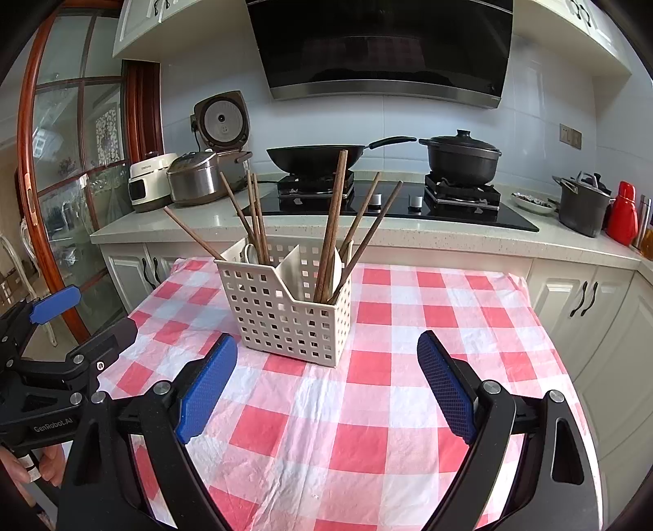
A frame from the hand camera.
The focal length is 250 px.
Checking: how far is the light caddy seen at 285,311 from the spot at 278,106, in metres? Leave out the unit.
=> 0.996
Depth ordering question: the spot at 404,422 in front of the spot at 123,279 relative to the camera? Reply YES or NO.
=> YES
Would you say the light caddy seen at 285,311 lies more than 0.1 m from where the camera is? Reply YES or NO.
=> YES
